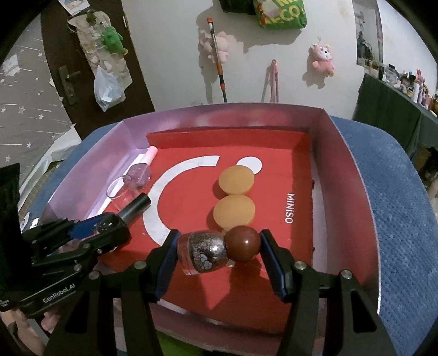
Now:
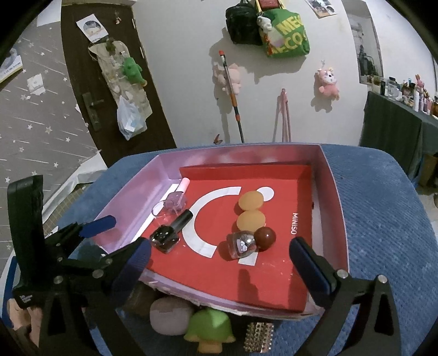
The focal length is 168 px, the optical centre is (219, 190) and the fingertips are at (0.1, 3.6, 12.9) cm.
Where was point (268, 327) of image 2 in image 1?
out of view
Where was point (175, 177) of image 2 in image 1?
[144, 146]
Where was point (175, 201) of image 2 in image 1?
[137, 176]
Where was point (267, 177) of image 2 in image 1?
[253, 145]
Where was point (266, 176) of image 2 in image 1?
[252, 144]
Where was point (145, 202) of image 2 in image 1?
[108, 178]
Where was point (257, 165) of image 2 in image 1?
[242, 129]
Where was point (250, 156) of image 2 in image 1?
[233, 119]
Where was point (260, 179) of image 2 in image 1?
[245, 147]
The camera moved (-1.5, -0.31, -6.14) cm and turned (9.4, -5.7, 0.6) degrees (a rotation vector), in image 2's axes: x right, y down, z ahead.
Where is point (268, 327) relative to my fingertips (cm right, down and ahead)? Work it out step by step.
Same point in image 1: out of view, so can't triangulate
Depth by eye ≈ 10.5 cm
Right of the camera ≈ 4.3 cm
Down from the camera ≈ 11.9 cm
Offset = (right, down, depth) - fingertips = (4.3, 11.9, 10.5) - (0.1, 3.6, 12.9) = (4.2, 8.3, -2.4) cm
Is that point where the fingertips would close? no
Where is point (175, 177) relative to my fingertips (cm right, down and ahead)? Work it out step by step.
Same point in image 1: (144, 146)
Lens distortion: too large to triangulate
Depth by eye ≈ 37.0 cm
Right of the camera ≈ -9.9 cm
Down from the camera ≈ -2.9 cm
Offset = (right, down, depth) - fingertips = (-9.9, -2.9, 37.0) - (0.1, 3.6, 12.9) = (-10.0, -6.5, 24.1) cm
Is that point where the fingertips would close? no
